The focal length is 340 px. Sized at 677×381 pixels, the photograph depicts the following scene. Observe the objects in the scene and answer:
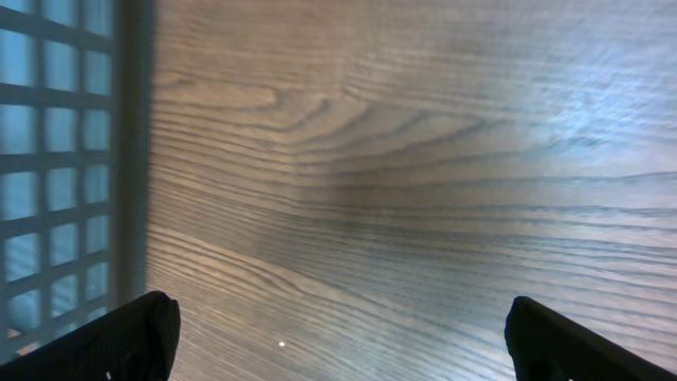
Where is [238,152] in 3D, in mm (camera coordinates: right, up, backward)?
(-73, 28, -250)

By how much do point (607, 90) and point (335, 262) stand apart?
0.178 m

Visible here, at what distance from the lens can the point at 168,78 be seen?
264 mm

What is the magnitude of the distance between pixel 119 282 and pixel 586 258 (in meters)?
0.320

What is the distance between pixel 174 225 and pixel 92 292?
2.81 inches

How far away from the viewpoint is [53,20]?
186 mm

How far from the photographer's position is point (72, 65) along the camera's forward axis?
19.9cm

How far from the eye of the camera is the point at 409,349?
22.3 cm

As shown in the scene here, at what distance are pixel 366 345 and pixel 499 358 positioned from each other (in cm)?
8.3

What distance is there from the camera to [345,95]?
0.215 meters

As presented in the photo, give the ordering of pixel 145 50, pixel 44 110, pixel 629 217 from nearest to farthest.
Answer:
1. pixel 629 217
2. pixel 44 110
3. pixel 145 50

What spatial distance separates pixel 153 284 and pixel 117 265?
0.148 ft

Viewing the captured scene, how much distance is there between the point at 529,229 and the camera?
18.7 centimetres

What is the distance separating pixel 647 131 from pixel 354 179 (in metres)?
0.151

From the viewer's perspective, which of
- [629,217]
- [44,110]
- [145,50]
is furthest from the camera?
[145,50]

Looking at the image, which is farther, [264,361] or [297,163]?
[264,361]

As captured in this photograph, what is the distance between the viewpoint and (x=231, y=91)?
0.802 feet

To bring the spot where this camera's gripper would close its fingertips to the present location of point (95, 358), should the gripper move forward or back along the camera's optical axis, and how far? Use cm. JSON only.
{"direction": "back", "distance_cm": 2.8}

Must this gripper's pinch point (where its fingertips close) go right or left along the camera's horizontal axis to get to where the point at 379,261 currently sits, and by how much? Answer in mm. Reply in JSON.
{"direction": "right", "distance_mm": 27}

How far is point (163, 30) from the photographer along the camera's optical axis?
259mm

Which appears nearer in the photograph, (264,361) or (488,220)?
(488,220)

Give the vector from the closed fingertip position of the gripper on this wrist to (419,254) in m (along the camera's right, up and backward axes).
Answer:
(0.050, -0.005, -0.116)

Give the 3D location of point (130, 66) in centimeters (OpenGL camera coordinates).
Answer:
(-15.0, 9.0, -24.5)

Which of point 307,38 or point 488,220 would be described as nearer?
point 488,220

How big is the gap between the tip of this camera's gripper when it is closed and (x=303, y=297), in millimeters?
159

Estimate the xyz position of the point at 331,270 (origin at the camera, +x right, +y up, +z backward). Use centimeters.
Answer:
(-0.5, -5.4, -23.5)

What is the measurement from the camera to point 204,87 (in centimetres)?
25.2
